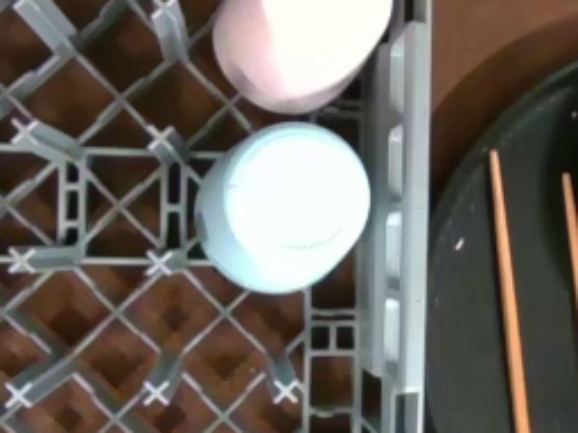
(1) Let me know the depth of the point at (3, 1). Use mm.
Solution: approx. 389mm
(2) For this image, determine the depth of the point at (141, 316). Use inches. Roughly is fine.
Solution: approx. 16in
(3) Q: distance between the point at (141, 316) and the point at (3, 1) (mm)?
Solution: approx. 171mm
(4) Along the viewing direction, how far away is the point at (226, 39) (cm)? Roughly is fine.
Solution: approx. 35cm
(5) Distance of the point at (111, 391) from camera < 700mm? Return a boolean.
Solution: true
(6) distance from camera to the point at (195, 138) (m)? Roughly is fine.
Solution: approx. 0.39m
